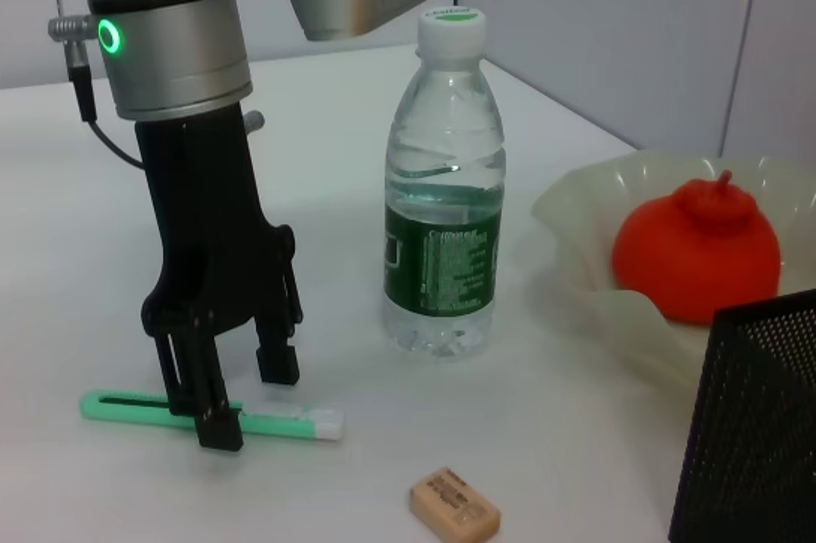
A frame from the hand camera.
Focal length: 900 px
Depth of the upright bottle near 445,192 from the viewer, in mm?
approximately 432mm

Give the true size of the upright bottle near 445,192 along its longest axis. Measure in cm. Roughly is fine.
approximately 18cm

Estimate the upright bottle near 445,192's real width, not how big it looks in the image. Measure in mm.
approximately 58mm

